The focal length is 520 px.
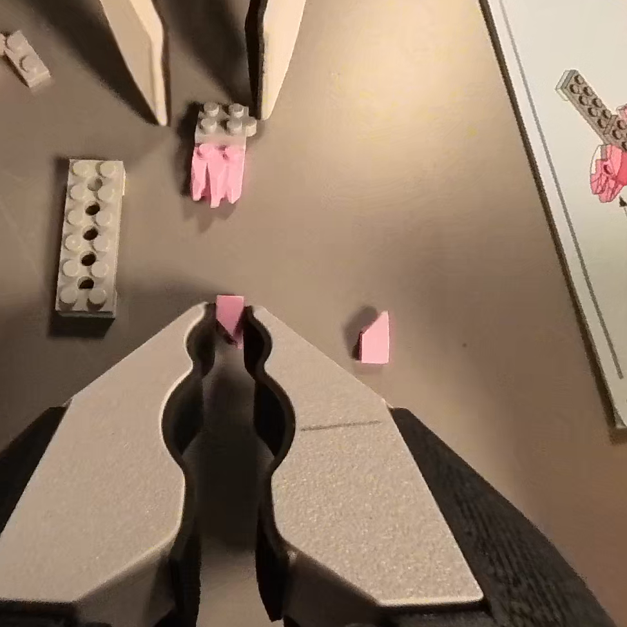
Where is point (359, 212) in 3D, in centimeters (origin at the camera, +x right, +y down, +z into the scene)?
(1.3, -3.1, 17.3)

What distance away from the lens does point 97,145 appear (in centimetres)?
16.3

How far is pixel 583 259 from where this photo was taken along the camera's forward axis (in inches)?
7.16

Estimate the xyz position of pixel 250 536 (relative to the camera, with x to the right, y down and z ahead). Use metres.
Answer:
(-0.018, 0.061, 0.136)

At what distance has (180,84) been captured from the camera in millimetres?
175

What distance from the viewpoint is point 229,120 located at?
0.167 meters

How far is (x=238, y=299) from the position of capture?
0.150 m

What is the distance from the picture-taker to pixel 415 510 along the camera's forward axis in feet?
0.253

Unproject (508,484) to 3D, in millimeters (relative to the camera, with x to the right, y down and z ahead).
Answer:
(53, 50, 155)

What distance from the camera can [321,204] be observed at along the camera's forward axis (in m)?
0.171

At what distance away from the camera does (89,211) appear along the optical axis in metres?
0.152

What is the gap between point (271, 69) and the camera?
0.164m
